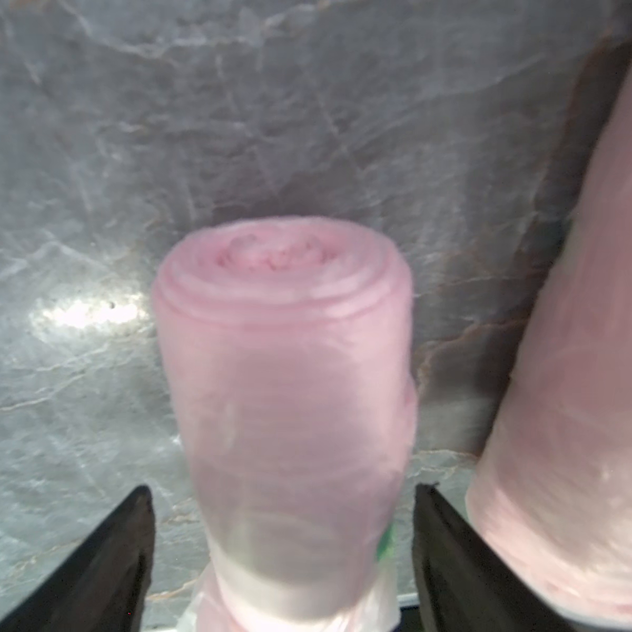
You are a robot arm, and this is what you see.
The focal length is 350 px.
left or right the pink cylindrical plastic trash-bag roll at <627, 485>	Right
